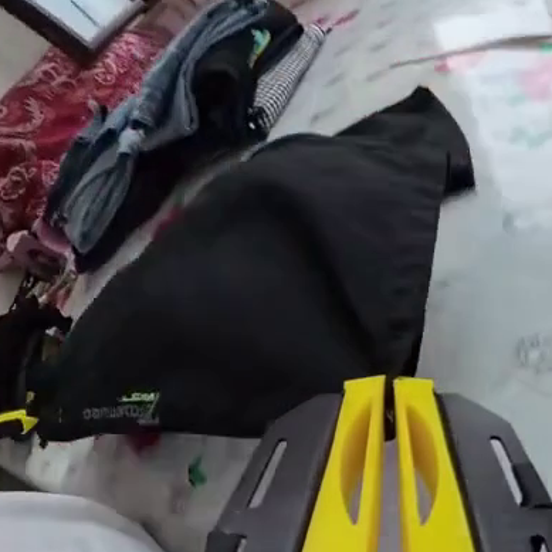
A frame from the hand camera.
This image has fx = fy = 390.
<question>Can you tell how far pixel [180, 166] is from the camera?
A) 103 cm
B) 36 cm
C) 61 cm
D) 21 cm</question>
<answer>A</answer>
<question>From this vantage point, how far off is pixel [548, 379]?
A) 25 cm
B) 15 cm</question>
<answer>A</answer>
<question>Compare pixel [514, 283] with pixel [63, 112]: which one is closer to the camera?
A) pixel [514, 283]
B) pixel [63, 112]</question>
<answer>A</answer>
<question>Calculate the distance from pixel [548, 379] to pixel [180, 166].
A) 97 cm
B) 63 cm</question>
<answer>A</answer>
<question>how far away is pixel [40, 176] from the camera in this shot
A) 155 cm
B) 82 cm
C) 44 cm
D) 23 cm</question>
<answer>A</answer>
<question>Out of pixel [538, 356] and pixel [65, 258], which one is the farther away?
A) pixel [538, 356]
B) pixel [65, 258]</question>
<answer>B</answer>
